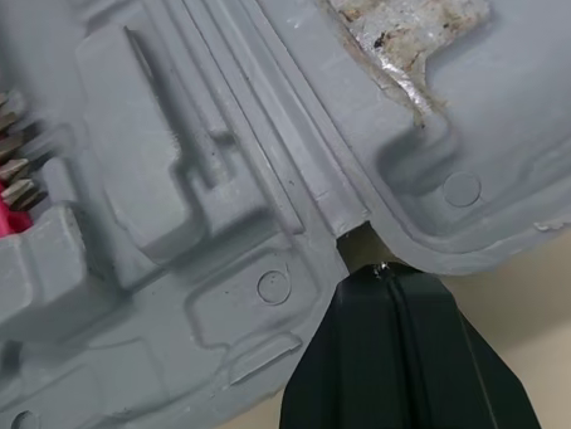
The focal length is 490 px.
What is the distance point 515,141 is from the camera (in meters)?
0.10

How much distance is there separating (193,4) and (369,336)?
3.96 inches

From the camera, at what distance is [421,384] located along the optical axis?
0.06 m

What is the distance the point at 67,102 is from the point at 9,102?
0.059 feet

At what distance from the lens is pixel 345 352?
0.213ft

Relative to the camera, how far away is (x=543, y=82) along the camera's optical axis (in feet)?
0.34

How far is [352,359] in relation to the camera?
0.210 ft

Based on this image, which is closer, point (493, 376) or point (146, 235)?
point (493, 376)

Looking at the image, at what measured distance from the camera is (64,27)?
159 mm

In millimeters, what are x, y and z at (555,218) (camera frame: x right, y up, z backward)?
(47, -1, -81)

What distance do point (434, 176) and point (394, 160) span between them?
10 millimetres

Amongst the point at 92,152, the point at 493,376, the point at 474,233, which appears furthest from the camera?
the point at 92,152

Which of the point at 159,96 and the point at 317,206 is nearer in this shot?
the point at 317,206

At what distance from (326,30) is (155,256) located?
65 mm

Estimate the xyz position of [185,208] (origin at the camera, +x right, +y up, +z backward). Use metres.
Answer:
(-0.023, 0.001, -0.116)

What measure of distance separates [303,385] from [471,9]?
0.320 ft

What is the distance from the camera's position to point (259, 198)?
114mm

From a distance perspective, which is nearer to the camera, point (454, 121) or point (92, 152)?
point (454, 121)

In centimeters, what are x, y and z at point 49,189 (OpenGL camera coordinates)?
(-6.2, 0.7, -13.6)

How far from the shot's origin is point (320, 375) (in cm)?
6.7

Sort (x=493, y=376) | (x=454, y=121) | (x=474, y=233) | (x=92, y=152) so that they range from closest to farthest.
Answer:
(x=493, y=376) < (x=474, y=233) < (x=454, y=121) < (x=92, y=152)

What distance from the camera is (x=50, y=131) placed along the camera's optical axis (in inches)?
5.72

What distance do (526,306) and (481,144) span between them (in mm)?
36
